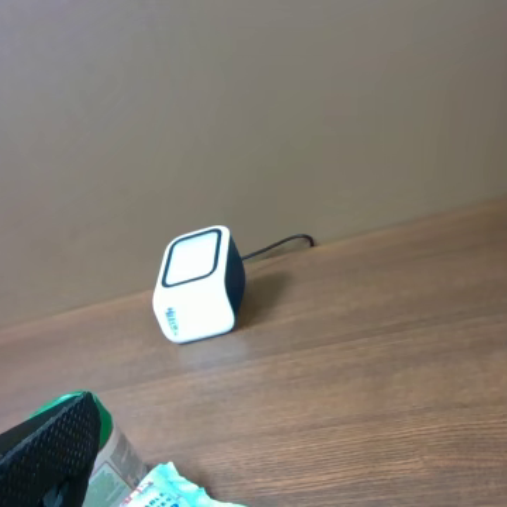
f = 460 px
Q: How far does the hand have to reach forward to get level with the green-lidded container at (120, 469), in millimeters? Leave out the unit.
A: 151
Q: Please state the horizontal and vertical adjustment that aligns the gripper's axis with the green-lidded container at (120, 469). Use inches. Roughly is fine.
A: left by 5, down by 8
